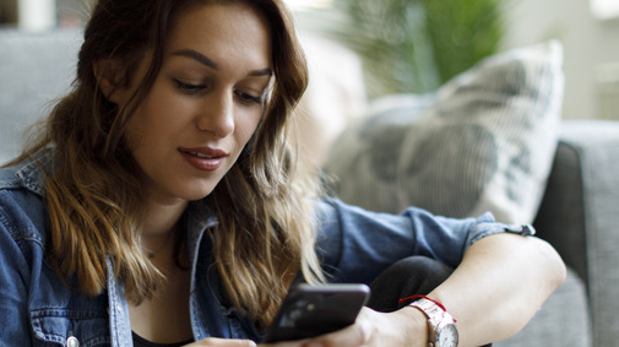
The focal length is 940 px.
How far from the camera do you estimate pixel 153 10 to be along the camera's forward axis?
978 mm

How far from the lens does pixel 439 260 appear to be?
3.95 feet

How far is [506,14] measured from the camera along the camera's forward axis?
326cm

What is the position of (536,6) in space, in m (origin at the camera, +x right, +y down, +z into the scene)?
(0.78, -0.57, 3.27)

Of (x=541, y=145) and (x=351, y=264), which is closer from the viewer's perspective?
(x=351, y=264)

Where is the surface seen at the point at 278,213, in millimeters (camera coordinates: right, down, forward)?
(-37, 49, 1140)

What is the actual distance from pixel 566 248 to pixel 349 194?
1.37 ft

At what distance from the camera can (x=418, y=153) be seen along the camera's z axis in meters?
1.73

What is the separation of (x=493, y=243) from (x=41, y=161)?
54cm

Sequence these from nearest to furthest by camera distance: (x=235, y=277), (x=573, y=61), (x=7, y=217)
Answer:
(x=7, y=217) < (x=235, y=277) < (x=573, y=61)

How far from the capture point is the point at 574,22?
3.15 meters

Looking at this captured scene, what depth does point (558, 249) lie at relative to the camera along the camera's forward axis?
1.72m

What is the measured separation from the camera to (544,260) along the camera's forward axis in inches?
45.3

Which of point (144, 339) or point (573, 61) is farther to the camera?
point (573, 61)

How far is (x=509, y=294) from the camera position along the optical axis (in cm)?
106

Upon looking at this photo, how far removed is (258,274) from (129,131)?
25 centimetres

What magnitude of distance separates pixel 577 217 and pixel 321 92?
89 centimetres

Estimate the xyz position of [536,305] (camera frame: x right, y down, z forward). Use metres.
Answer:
(0.27, 0.16, 1.11)

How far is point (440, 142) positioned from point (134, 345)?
2.79 feet

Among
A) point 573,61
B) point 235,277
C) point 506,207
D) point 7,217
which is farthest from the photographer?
point 573,61

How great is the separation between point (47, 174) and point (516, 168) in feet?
2.98

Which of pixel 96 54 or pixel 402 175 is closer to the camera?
pixel 96 54

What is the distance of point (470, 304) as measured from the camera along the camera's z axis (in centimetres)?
99
